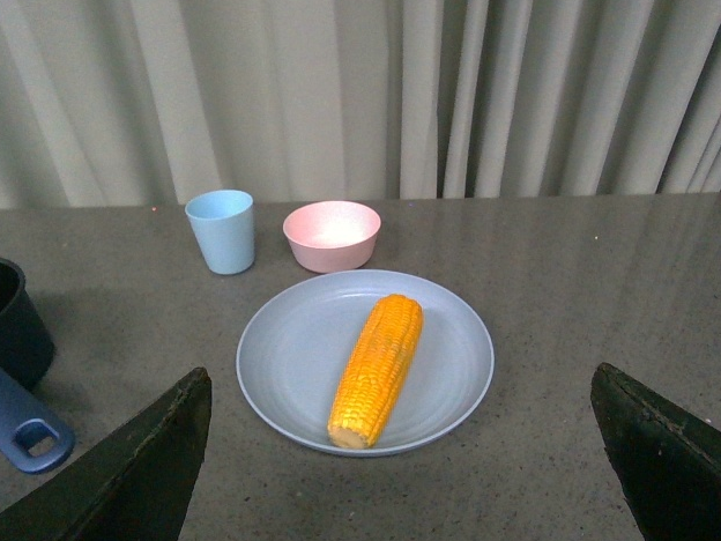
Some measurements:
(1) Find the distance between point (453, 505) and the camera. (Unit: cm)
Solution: 30.8 cm
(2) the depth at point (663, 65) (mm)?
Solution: 617 mm
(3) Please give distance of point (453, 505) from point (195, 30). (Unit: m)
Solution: 0.604 m
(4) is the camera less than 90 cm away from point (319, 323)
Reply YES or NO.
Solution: YES
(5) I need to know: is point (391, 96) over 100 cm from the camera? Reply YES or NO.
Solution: NO
